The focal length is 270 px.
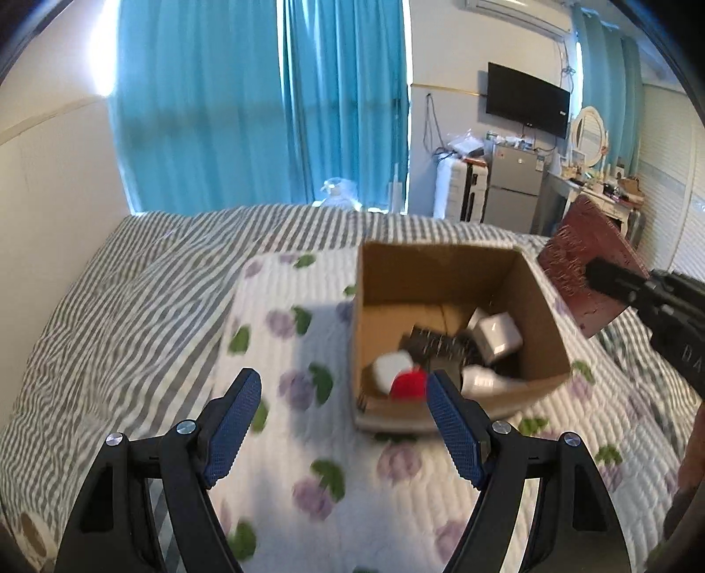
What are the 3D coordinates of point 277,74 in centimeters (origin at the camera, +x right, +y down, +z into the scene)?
(-45.4, -160.7, 137.8)

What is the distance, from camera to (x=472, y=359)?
289 millimetres

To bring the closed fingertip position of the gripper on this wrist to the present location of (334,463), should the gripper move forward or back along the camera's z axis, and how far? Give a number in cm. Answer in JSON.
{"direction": "forward", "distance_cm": 10.4}

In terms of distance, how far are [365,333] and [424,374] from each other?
0.129m

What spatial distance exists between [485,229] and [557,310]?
0.800ft

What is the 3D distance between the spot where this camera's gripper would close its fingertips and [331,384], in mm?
173

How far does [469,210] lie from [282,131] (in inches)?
56.45

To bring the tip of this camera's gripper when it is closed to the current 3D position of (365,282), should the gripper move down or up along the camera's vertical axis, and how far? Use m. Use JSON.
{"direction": "up", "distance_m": 0.059}

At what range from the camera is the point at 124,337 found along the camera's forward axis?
0.826ft

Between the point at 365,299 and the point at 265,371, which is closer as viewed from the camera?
the point at 265,371

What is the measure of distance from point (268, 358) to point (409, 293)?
0.200m

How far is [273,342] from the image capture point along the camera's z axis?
1.031ft

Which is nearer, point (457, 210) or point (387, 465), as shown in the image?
point (387, 465)

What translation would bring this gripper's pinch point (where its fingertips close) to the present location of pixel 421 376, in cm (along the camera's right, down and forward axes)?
(7.0, 3.1, 9.5)

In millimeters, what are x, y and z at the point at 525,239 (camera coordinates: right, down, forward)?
(405, -139, 490)

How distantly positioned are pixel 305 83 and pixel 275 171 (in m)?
0.785

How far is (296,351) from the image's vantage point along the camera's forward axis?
316 millimetres

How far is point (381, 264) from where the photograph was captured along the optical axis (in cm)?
32.0

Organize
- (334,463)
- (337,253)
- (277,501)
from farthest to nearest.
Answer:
(337,253) > (334,463) > (277,501)

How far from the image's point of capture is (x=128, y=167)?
58.9 centimetres

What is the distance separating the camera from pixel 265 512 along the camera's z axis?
0.161m

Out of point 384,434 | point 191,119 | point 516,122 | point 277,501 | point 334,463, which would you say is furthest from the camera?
point 516,122

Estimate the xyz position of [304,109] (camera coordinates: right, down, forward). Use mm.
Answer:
(-291, -1483, 1698)

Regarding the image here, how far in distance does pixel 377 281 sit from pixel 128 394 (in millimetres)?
310

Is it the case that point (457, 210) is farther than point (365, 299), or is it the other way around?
point (457, 210)

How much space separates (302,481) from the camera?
0.695ft

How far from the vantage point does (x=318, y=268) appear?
1.402ft
